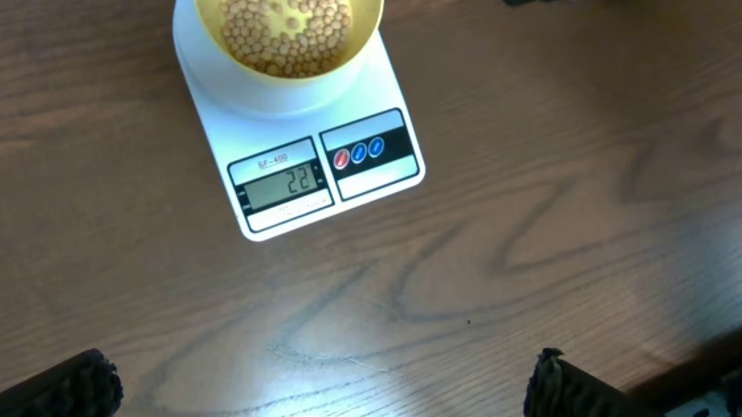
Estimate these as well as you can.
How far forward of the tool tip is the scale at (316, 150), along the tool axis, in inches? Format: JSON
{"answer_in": 9.8}
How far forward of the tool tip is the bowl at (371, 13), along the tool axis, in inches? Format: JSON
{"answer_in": 9.6}
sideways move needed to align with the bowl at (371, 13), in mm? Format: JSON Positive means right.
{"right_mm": 30}
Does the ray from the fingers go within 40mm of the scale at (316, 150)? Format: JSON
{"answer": true}
